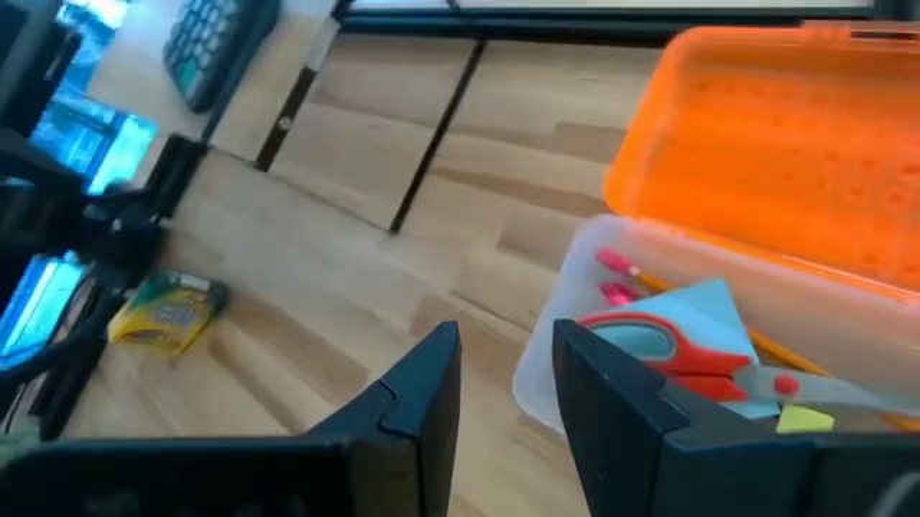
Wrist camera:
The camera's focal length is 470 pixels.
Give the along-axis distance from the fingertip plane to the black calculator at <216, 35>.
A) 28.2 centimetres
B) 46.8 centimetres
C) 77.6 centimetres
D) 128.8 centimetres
A
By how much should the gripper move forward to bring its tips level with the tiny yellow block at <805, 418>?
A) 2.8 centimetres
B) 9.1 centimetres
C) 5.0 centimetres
B
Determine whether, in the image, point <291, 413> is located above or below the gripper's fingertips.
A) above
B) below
B
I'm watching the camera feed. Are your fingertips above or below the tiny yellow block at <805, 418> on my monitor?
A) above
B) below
A
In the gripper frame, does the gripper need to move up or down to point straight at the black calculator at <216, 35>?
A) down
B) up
B
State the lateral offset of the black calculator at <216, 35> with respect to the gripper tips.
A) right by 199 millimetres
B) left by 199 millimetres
B
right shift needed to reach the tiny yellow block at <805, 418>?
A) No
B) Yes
B
